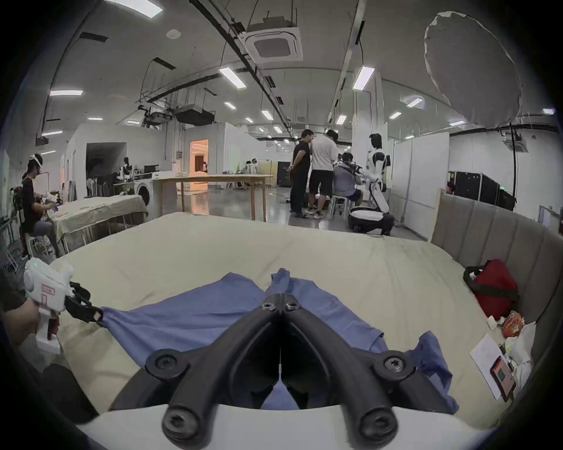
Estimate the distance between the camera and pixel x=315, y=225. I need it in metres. 2.69 meters.
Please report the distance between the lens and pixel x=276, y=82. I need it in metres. 5.44 meters.
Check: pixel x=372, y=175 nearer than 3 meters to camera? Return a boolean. True
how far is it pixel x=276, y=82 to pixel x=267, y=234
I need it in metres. 7.69 meters.
